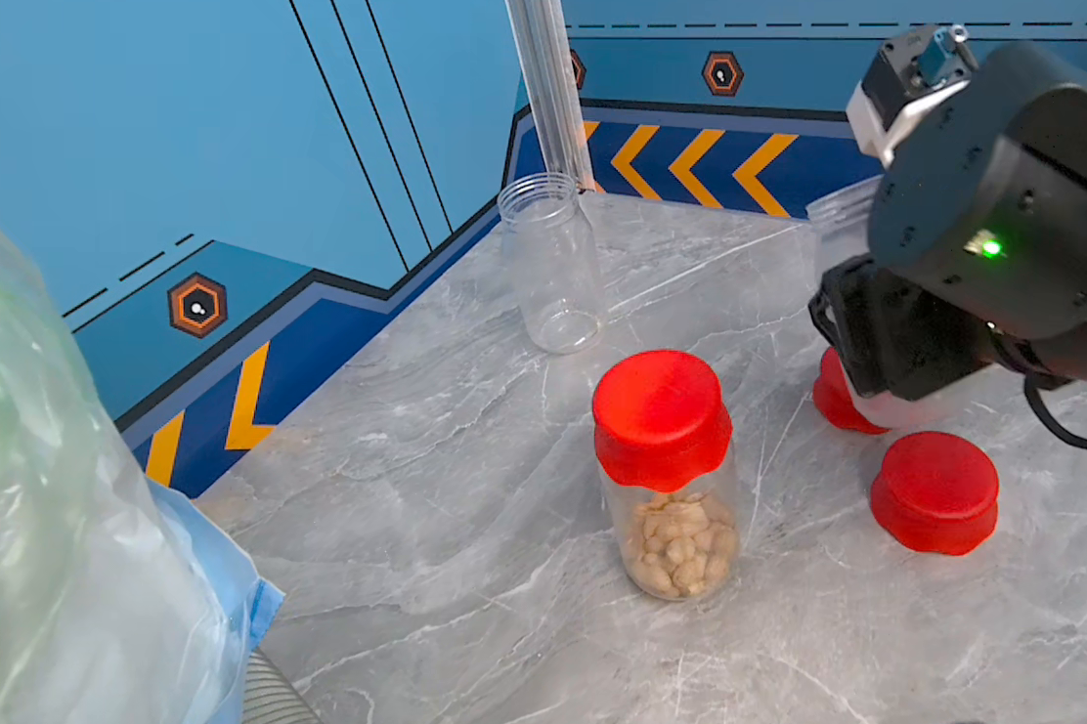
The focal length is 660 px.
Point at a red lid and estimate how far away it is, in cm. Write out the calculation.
Position in the image: (661, 418)
Opposite edges: (657, 351), (667, 491)
Size in the image = √((667 - 657)² + (491 - 351)²) = 140 px
Physical size ≈ 7.0 cm
Distance from the camera = focal length × physical size / size in the image = 660 × 7.0 / 140 = 33.0 cm
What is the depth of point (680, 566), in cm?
37.4
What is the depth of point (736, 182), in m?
0.763
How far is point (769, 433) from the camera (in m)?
0.477
